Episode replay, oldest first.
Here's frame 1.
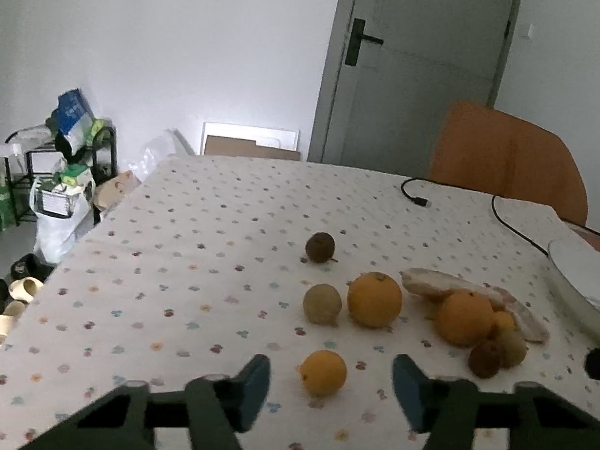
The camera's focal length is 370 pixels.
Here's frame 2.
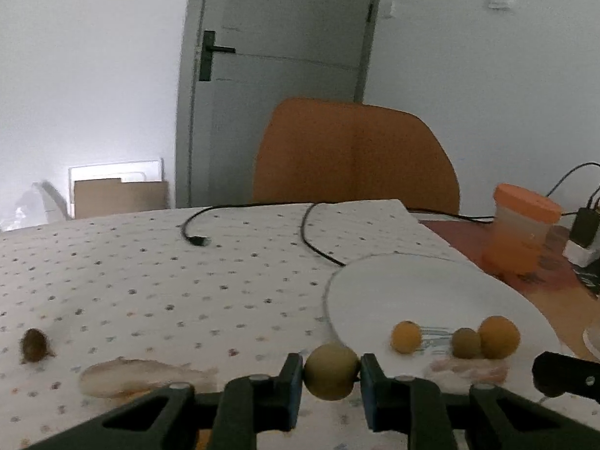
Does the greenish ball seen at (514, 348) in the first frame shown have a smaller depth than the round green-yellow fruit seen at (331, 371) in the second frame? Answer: No
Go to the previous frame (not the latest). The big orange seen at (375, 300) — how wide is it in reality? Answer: 38 millimeters
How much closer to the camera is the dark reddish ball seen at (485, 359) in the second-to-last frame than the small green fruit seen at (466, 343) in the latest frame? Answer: 51 millimeters
